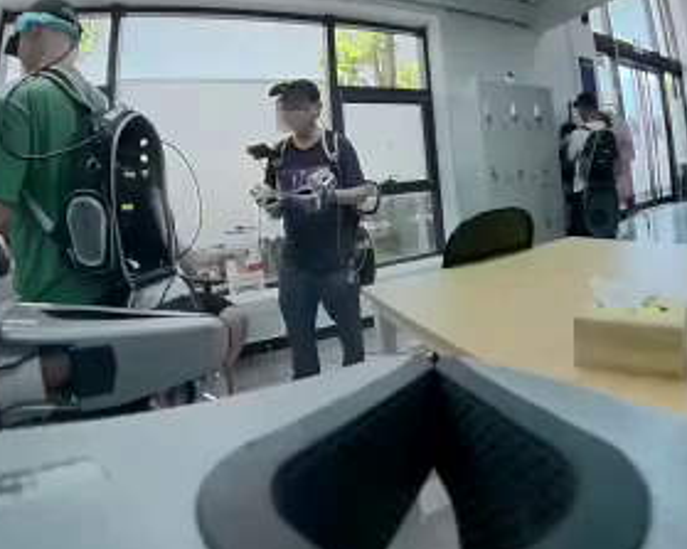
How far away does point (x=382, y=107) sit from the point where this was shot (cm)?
Point (x=382, y=107) sits 289.9 centimeters from the camera.

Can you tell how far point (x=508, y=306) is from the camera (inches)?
Point (x=508, y=306) is at a depth of 33.1 inches.

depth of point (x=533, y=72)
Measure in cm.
The distance between the lens and point (x=533, y=72) is 296.9 centimeters.

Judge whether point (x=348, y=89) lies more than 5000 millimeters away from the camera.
No.

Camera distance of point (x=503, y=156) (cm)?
The camera is separated from point (x=503, y=156) by 251.0 centimeters.

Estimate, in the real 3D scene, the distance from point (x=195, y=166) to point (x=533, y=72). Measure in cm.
Between point (x=195, y=166) and point (x=533, y=72), the distance is 320.6 centimeters.

